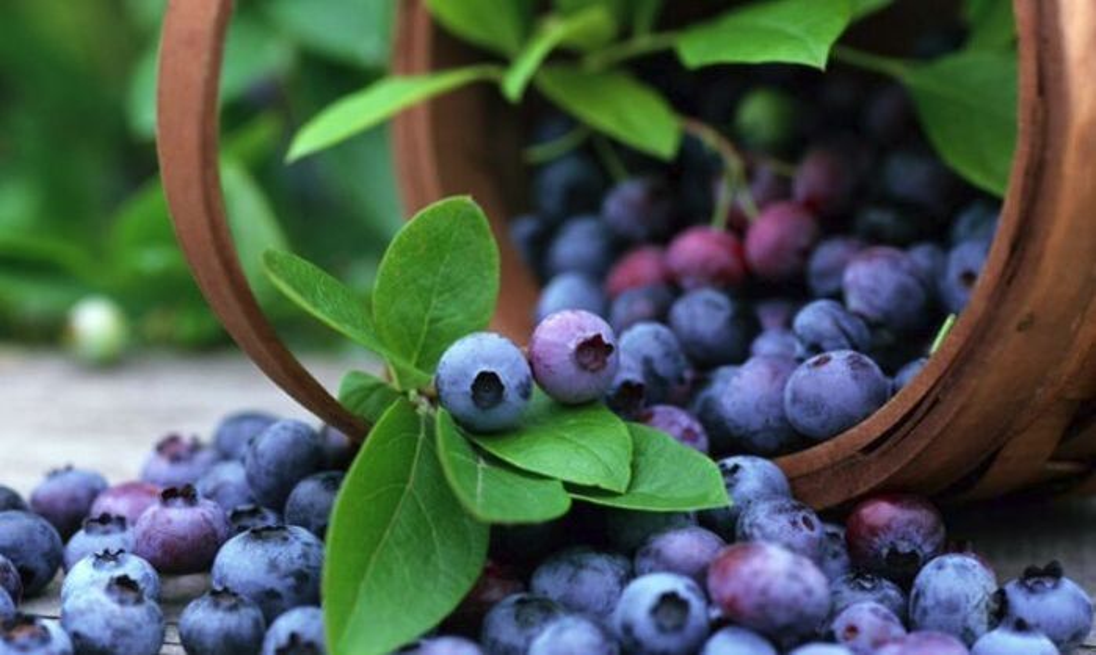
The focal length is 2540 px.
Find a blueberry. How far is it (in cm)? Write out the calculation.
Pixel: (769, 591)
Opposite edges: (709, 568), (828, 613)
Apparent span = √((828 − 709)² + (613 − 568)²) = 127 px
Real span ≈ 1.6 cm
Depth = focal length × real span ÷ apparent span = 2540 × 1.6 ÷ 127 = 32.0 cm
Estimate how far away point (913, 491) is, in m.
0.364
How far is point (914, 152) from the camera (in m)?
0.427
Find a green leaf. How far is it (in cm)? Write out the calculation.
Pixel: (378, 105)
Opposite edges: (290, 144), (497, 66)
Apparent span = √((497 − 290)² + (144 − 66)²) = 221 px
Real span ≈ 3.7 cm
Depth = focal length × real span ÷ apparent span = 2540 × 3.7 ÷ 221 = 42.5 cm
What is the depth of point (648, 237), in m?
0.442
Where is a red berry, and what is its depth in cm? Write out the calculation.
Pixel: (706, 259)
Opposite edges: (667, 254), (743, 264)
Apparent span = √((743 − 667)² + (264 − 254)²) = 77 px
Real span ≈ 1.3 cm
Depth = focal length × real span ÷ apparent span = 2540 × 1.3 ÷ 77 = 42.9 cm
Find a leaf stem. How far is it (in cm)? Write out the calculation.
Pixel: (728, 176)
Opposite edges: (704, 123), (751, 220)
Apparent span = √((751 − 704)² + (220 − 123)²) = 108 px
Real span ≈ 1.8 cm
Depth = focal length × real span ÷ apparent span = 2540 × 1.8 ÷ 108 = 42.3 cm
